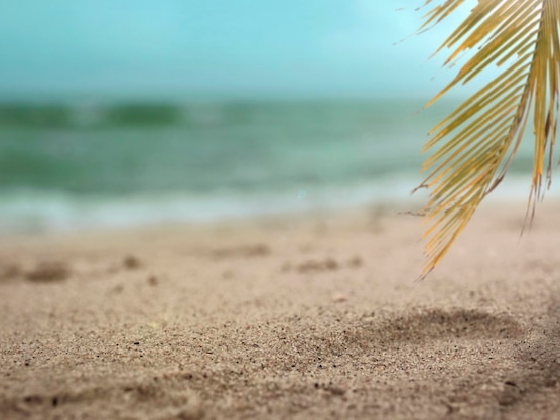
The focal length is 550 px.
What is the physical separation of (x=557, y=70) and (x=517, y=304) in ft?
3.01

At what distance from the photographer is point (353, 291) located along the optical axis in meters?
2.21

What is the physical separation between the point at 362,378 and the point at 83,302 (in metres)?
1.41

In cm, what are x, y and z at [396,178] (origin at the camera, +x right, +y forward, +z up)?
(167, 785, 45)

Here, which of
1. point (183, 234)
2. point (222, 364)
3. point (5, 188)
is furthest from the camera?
point (5, 188)

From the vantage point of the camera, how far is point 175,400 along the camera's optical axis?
1.26 metres

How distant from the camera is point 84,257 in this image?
387cm

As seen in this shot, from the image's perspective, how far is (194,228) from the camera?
16.6 ft

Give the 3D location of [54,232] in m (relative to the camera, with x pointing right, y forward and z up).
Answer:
(-2.07, 5.08, -0.20)

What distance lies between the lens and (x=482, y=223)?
13.0 ft

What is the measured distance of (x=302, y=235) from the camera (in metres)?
4.36

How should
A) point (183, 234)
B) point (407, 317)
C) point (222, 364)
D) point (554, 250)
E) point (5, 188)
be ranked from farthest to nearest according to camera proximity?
1. point (5, 188)
2. point (183, 234)
3. point (554, 250)
4. point (407, 317)
5. point (222, 364)

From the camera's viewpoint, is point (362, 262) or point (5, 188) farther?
point (5, 188)

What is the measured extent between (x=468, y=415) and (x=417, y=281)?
3.56 ft

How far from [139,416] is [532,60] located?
1194 mm

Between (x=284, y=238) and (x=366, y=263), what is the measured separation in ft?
4.57

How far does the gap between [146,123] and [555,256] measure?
44.3ft

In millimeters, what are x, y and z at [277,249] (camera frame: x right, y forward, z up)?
(-17, 3735, -267)

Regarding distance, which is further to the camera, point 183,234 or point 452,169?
point 183,234

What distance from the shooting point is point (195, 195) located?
22.9 feet

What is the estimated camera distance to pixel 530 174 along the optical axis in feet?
25.2

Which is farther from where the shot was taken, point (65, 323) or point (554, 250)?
point (554, 250)

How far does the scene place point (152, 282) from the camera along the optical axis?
107 inches
